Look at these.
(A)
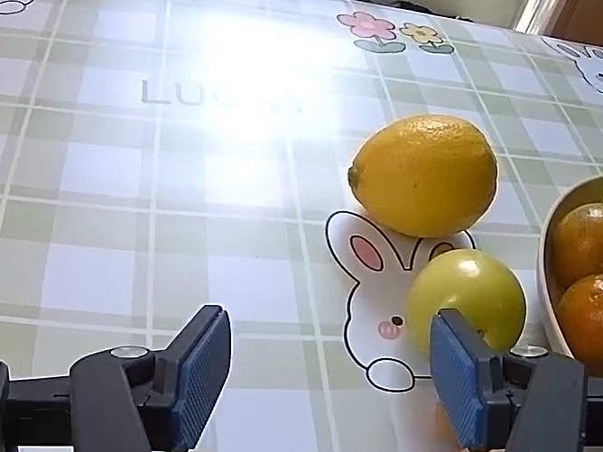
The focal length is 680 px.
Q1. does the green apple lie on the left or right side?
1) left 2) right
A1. 2

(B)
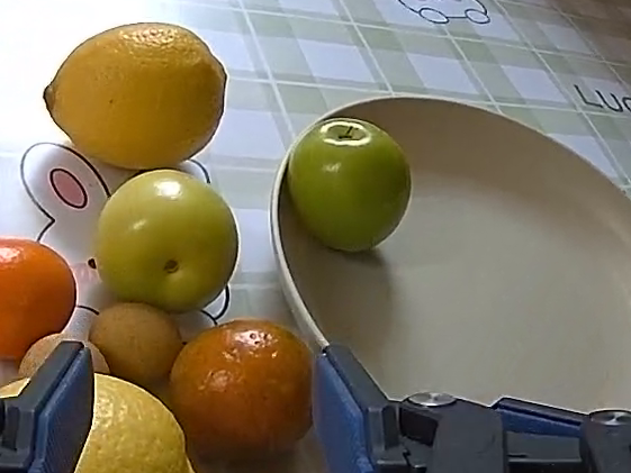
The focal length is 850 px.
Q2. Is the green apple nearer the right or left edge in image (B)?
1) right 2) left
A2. 2

